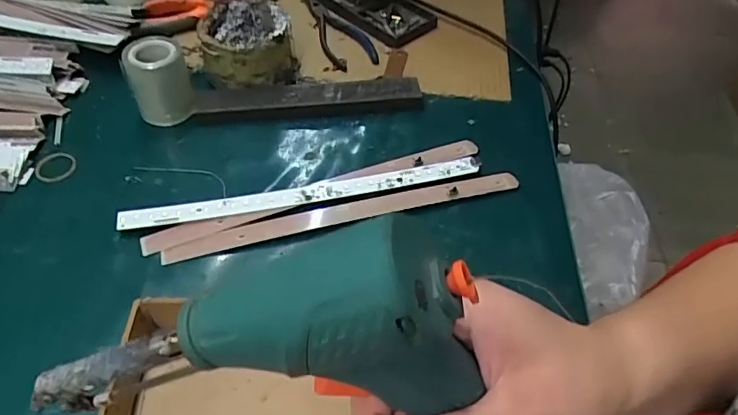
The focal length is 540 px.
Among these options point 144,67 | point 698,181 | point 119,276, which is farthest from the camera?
point 698,181

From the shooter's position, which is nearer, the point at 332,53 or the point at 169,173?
the point at 169,173

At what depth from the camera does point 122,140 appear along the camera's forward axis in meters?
0.470

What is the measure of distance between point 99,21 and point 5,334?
352mm

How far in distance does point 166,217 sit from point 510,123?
314mm

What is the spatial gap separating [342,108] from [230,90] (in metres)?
0.107

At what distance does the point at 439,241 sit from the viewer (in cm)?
41.3

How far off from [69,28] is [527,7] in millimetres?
529

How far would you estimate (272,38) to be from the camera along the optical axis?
0.476 m

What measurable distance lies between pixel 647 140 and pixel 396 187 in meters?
1.524

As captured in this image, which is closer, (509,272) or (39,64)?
(509,272)

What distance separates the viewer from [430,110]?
51.6 centimetres

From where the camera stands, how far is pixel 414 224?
417 millimetres

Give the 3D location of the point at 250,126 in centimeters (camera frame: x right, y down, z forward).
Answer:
(-10.9, -7.4, 48.6)

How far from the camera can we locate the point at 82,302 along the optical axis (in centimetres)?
36.1

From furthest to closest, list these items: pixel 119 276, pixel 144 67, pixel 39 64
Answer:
pixel 39 64 → pixel 144 67 → pixel 119 276

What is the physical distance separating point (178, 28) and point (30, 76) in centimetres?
15.6

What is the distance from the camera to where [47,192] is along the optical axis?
1.418 ft

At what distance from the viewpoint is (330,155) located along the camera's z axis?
46.6 cm

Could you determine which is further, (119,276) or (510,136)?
(510,136)

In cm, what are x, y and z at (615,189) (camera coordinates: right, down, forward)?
(37.0, -2.7, 81.0)

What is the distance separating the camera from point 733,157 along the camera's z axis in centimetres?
159.2

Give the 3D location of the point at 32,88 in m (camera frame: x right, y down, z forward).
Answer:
(-0.310, -0.110, 0.486)
